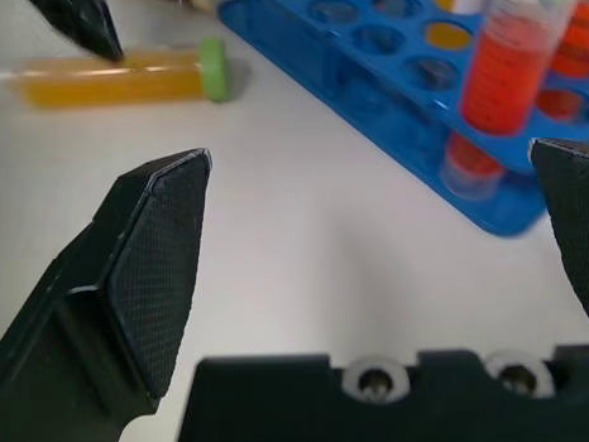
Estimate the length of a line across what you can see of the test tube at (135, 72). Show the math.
True span ~ 10.7 cm
Edge pixels: (8, 79), (226, 68)
Apparent span = sqrt((226 - 8)**2 + (79 - 68)**2) = 218 px
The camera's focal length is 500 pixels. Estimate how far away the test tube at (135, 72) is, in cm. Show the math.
Distance from the camera = focal length * true span / apparent span = 500 * 10.7 / 218 = 24.5 cm
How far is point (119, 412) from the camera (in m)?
0.07
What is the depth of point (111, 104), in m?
0.26
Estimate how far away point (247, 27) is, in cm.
30.6
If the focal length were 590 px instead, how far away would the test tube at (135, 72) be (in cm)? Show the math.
Distance from the camera = focal length * true span / apparent span = 590 * 10.7 / 218 = 29.0 cm
